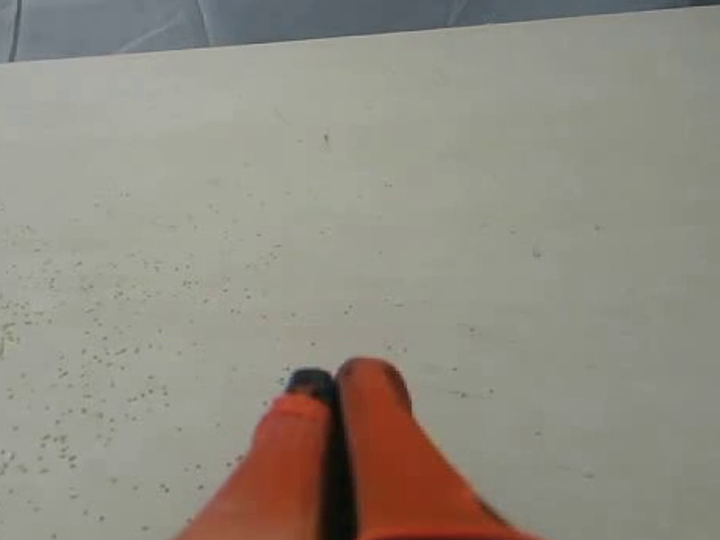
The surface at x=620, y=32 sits 0.60 m from the camera.
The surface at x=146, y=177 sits 0.51 m from the camera.
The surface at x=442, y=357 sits 0.36 m from the camera.
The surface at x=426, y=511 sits 0.08 m from the camera.
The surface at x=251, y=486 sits 0.08 m from the camera.
